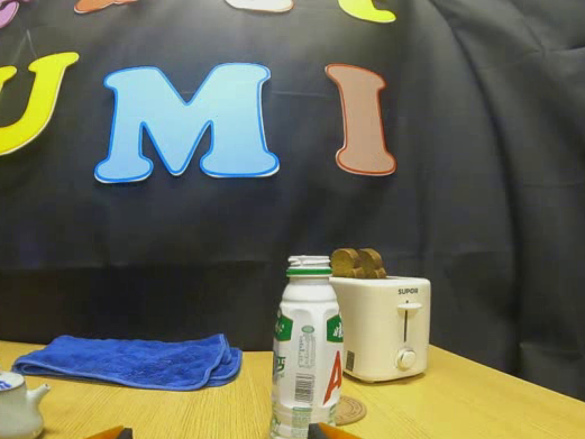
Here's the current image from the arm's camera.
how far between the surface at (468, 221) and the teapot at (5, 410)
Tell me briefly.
About 905 mm apart.
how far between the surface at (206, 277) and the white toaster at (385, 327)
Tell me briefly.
About 341 mm apart.
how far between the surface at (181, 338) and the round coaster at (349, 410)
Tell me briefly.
About 378 mm apart.
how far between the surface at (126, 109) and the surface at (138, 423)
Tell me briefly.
About 637 mm apart.
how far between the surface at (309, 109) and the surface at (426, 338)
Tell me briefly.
About 552 mm apart.
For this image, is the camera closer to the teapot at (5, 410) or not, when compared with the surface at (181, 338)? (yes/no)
yes
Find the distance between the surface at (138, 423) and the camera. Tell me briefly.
294 mm, roughly.
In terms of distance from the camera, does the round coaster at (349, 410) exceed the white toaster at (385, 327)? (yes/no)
no
